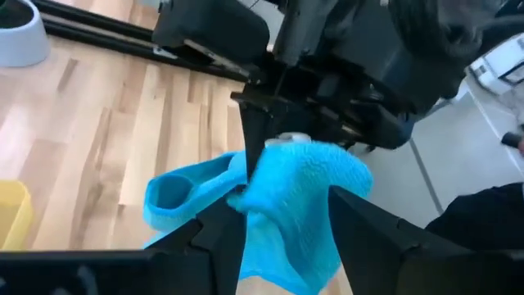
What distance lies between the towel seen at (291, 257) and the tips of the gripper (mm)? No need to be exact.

24

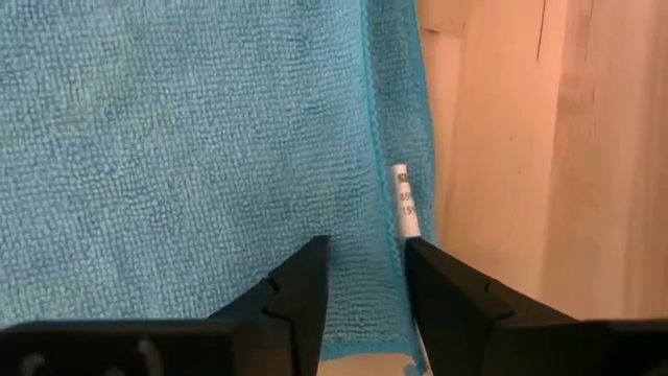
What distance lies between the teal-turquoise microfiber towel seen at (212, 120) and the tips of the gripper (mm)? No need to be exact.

64

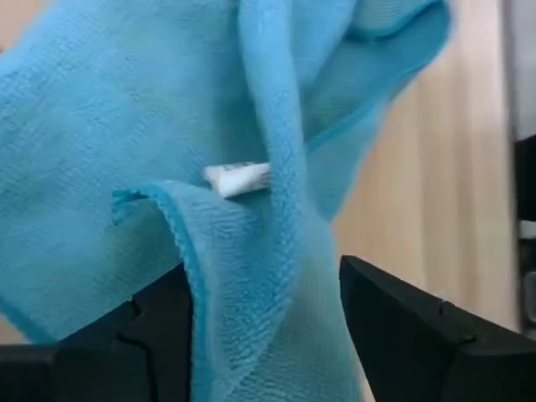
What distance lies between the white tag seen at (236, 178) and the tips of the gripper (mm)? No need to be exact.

30

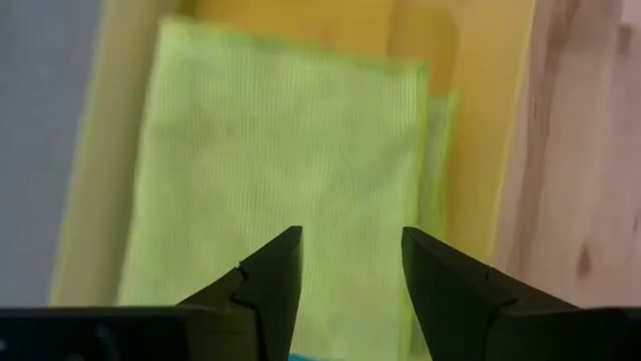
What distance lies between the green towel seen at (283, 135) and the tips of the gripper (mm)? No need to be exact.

62

